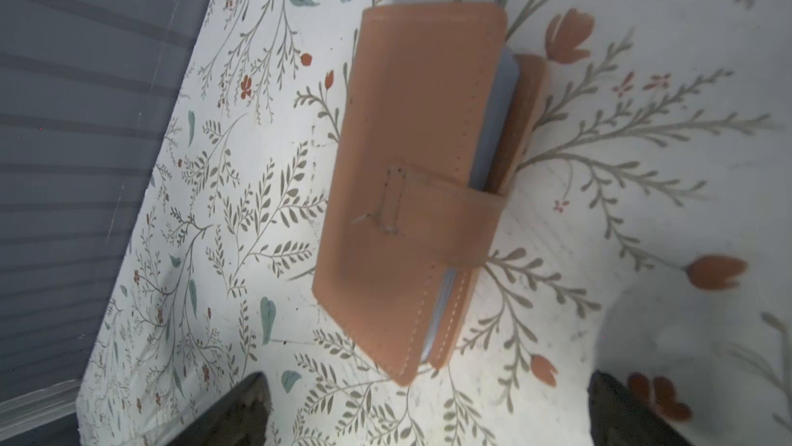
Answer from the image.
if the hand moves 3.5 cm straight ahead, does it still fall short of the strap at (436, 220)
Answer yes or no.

no

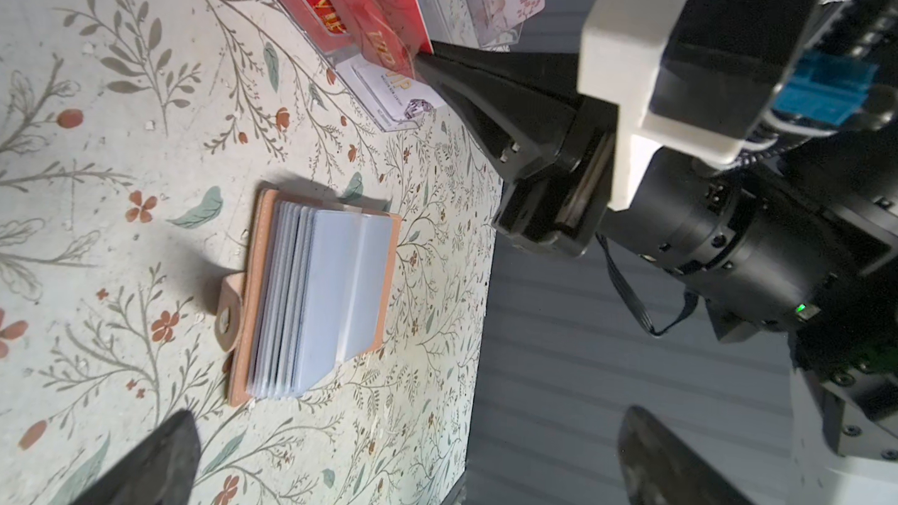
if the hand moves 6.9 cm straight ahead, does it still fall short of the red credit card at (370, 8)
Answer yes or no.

yes

